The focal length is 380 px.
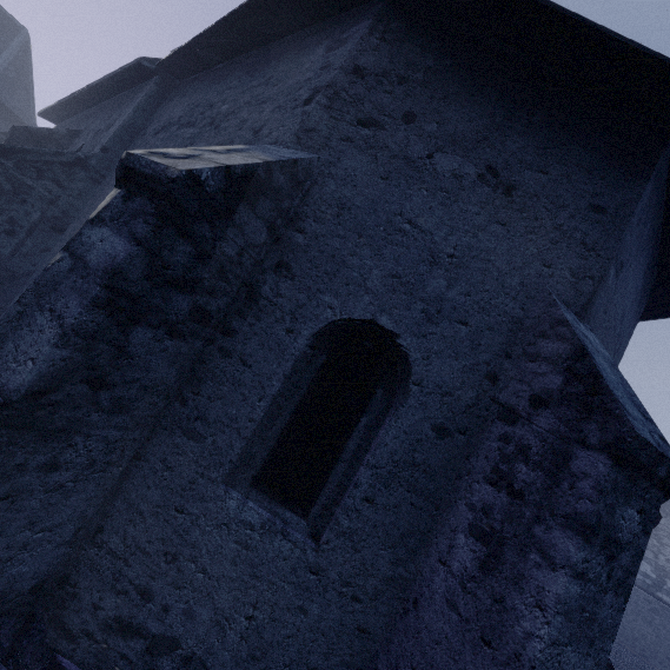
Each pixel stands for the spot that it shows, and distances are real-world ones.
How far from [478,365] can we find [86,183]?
8218 mm

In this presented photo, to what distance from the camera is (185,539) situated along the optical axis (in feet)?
10.6

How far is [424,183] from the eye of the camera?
3.70 metres

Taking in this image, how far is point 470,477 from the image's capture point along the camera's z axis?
10.4 feet

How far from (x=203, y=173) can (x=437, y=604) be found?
3.55 m

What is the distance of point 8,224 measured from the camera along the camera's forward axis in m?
6.97

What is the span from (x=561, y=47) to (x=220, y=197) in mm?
3598

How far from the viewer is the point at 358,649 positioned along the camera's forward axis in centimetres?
311

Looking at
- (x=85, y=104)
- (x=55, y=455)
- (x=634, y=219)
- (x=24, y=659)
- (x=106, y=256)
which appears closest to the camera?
(x=106, y=256)

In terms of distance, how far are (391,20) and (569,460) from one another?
15.1 feet

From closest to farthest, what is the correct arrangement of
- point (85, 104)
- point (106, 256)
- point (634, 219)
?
point (106, 256) → point (634, 219) → point (85, 104)

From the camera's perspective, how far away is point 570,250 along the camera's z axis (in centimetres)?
361

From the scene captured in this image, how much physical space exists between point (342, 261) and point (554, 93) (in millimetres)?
2898

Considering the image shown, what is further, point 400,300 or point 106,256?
point 400,300

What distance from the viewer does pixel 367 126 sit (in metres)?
3.79

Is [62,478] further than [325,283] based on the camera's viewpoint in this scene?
No

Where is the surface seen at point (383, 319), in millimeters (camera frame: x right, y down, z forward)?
(451, -147, 3500)

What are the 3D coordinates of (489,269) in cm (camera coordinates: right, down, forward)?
(148, -63, 358)

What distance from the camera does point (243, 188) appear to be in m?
2.93

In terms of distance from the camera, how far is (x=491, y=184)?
3705mm

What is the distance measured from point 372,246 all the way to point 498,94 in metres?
2.15

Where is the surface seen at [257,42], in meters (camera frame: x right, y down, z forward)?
(-1.21, -4.56, 5.73)

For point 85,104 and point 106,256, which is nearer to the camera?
point 106,256
